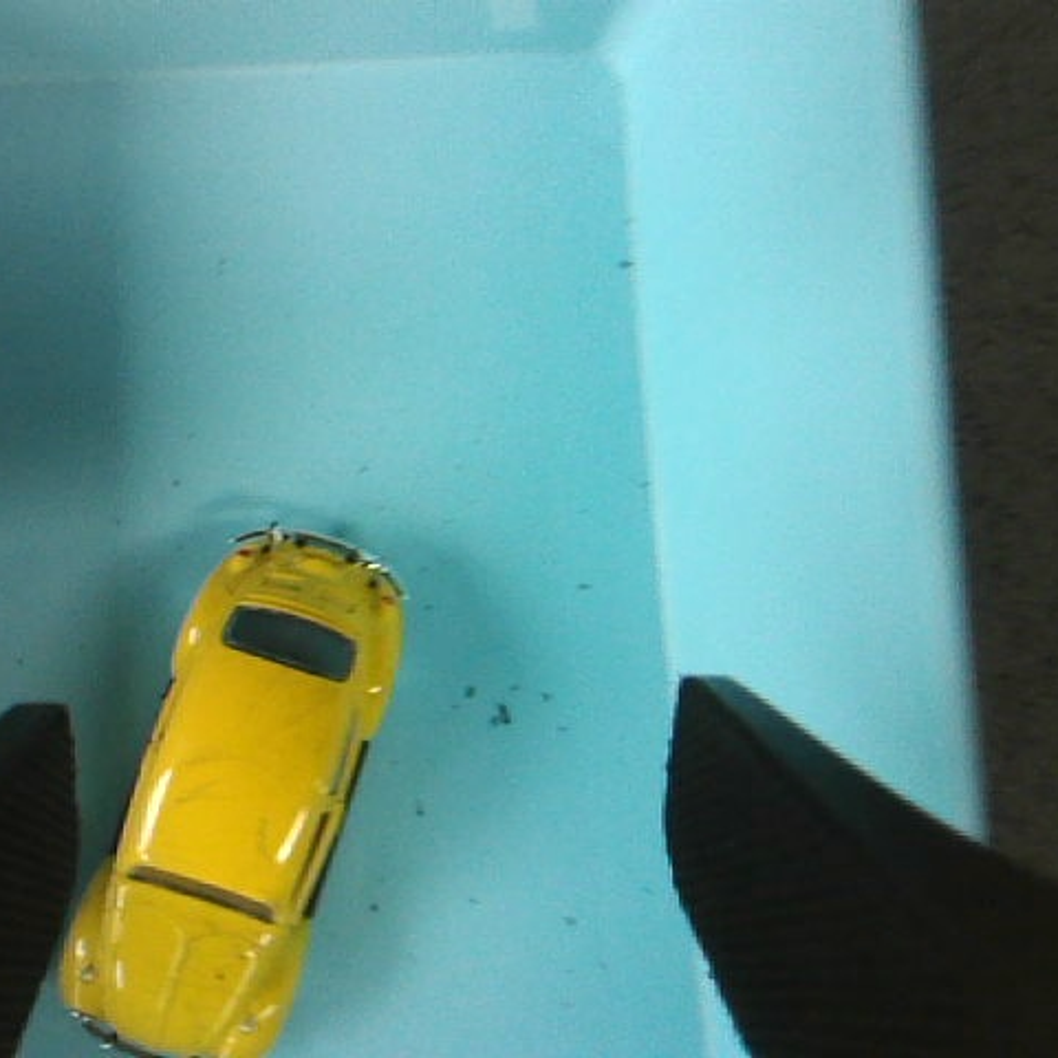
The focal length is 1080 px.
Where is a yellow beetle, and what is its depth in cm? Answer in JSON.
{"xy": [190, 931], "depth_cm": 20.6}
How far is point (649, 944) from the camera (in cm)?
24.3
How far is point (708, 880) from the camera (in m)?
0.099
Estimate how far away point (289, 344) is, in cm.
25.5
